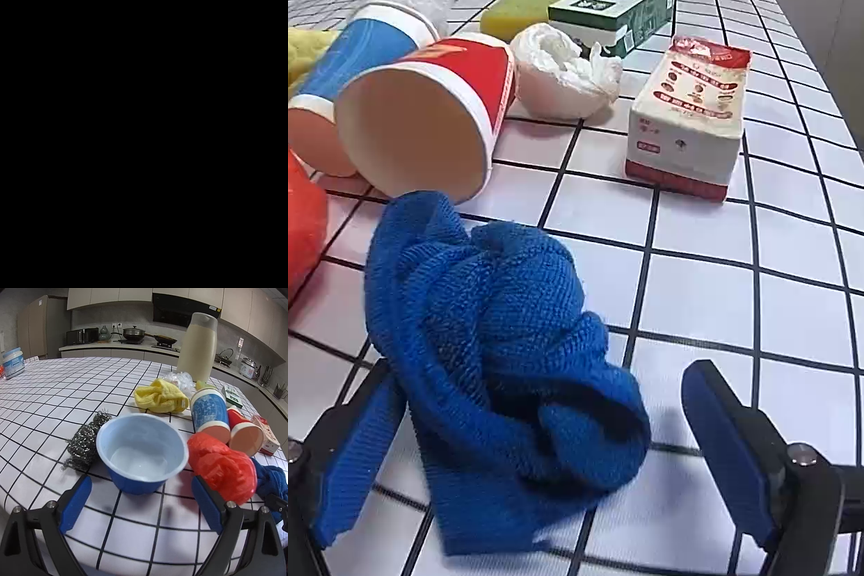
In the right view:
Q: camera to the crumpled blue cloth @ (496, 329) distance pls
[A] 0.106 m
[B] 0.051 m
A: [A] 0.106 m
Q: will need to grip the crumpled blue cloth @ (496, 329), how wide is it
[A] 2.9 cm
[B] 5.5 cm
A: [B] 5.5 cm
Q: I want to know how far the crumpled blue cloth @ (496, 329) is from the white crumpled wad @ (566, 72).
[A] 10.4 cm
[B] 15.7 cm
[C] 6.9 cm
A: [B] 15.7 cm
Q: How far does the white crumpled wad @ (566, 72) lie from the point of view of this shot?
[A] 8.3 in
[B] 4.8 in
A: [A] 8.3 in
